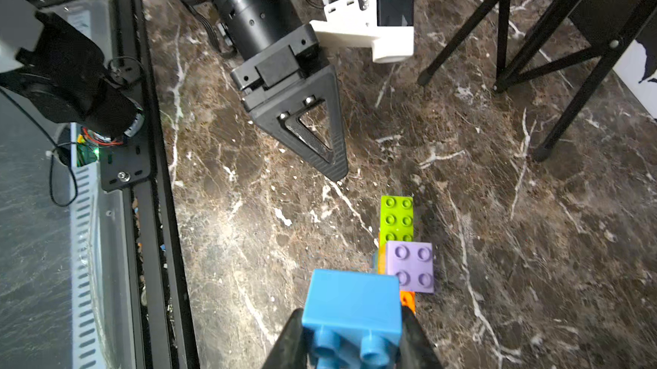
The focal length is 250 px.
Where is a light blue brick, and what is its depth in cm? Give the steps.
Pixel: (352, 311)
Edges: (302, 322), (401, 332)
Span in pixels = sqrt((401 - 302)^2 + (332 - 322)^2) = 100 px
Actual span: about 3.1 cm
Depth = focal length * actual span / span in pixels = 250 * 3.1 / 100 = 7.8 cm
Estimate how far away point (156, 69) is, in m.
0.430
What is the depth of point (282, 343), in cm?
7.3
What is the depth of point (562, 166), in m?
0.365
